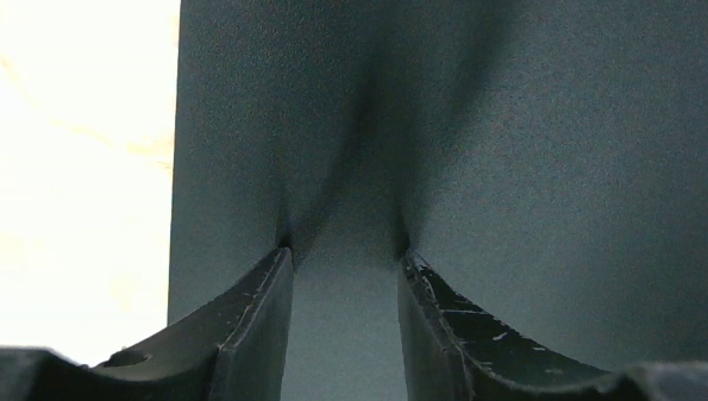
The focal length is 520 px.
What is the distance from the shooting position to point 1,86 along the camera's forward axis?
0.126 metres

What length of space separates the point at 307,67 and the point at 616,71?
7.6cm

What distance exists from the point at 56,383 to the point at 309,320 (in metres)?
0.131

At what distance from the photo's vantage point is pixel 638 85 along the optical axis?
129 millimetres

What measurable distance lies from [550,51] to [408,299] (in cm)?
6.8

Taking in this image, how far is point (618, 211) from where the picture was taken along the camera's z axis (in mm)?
146

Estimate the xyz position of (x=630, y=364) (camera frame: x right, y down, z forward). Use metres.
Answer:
(0.092, 0.055, 0.174)

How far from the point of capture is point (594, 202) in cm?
14.5

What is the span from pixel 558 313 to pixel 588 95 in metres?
0.070

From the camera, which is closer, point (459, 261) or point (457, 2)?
point (457, 2)

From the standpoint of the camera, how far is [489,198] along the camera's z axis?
14.3 centimetres

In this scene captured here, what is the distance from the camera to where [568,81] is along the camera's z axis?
0.128m

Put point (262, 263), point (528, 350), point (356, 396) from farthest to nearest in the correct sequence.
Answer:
point (356, 396) → point (262, 263) → point (528, 350)

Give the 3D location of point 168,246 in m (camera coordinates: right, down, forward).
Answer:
(-0.055, 0.014, 0.150)

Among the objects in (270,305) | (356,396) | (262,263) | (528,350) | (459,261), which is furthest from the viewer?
(356,396)

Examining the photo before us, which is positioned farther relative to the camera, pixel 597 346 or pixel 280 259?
pixel 597 346

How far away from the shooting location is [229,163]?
0.137 meters

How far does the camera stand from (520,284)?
15.8cm

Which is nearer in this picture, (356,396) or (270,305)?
(270,305)

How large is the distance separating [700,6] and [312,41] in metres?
0.091

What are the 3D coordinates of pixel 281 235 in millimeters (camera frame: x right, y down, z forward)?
(-21, 10, 148)

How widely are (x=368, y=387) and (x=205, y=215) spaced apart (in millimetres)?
81

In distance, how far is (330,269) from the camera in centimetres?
15.4
